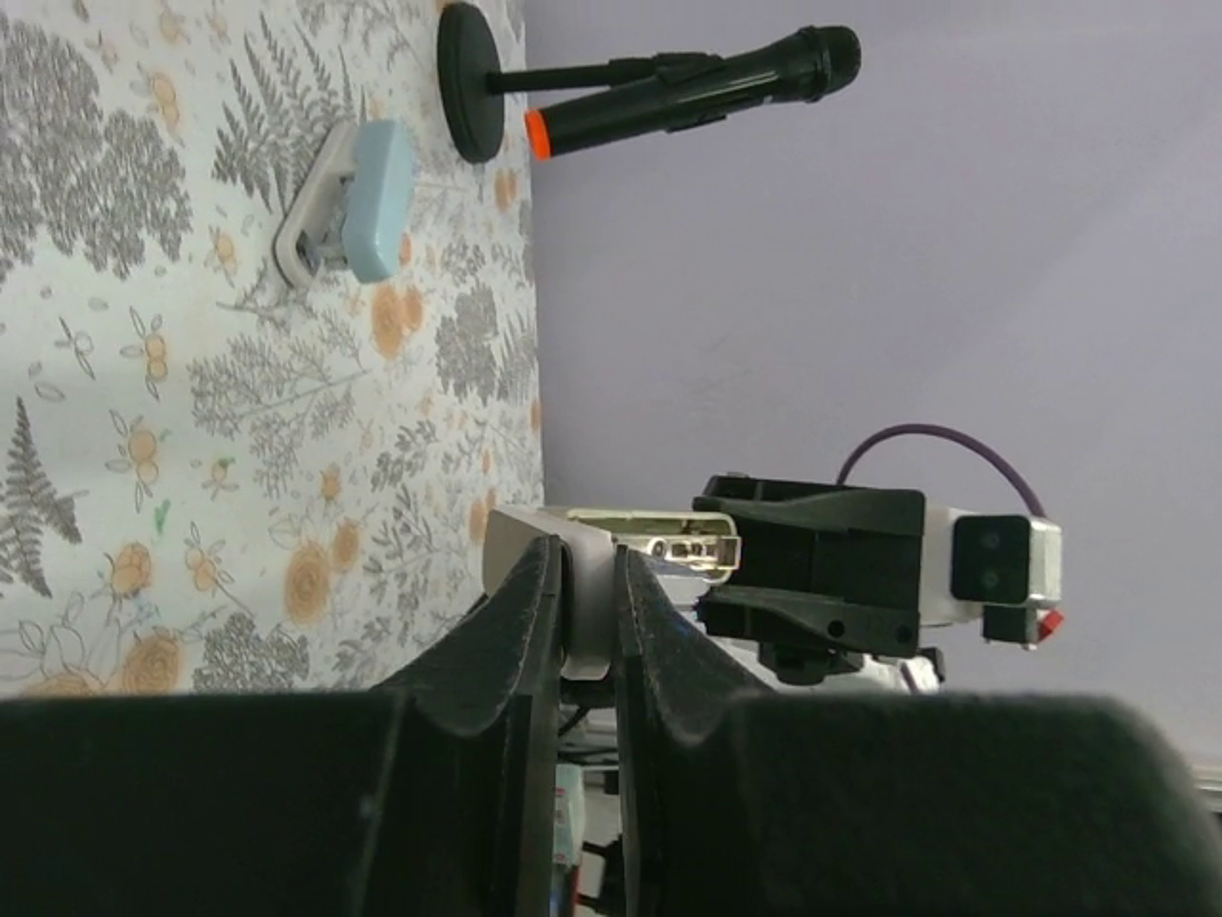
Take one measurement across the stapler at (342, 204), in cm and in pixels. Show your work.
True size ≈ 5.5 cm
Opposite edges: (293, 204), (409, 204)
Apparent size = 409 - 293 = 116 px
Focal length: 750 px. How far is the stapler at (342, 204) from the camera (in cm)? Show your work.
Depth = focal length × true size / apparent size = 750 × 5.5 / 116 = 35.6 cm
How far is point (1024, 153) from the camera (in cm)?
74.9
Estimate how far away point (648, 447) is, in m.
0.874
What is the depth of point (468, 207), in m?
0.600
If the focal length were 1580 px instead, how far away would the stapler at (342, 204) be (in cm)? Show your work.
Depth = focal length × true size / apparent size = 1580 × 5.5 / 116 = 74.9 cm
